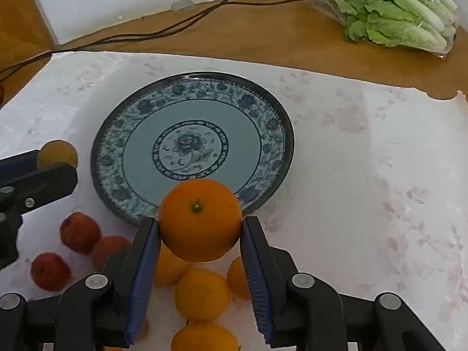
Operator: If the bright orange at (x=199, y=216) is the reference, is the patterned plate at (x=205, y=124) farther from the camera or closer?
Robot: farther
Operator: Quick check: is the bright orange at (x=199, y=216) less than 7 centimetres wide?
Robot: yep
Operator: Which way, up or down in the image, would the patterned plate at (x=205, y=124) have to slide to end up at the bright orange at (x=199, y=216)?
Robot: down
